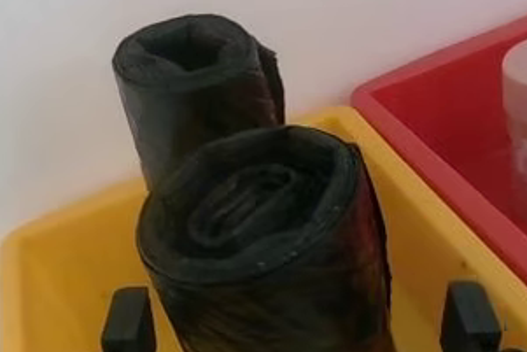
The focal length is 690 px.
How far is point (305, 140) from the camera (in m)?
0.14
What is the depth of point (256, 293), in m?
0.12
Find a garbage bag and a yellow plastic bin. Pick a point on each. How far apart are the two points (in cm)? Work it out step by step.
Garbage bag: pixel (263, 237), depth ≈ 12.6 cm
Yellow plastic bin: pixel (67, 260), depth ≈ 31.9 cm
Gap across the image ≈ 9.5 cm
Depth gap = 31.9 − 12.6 = 19.3 cm
Distance = √(gap across the image² + depth gap²) = √(9.5² + 19.3²) = 21.5 cm
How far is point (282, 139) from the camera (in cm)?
14.3
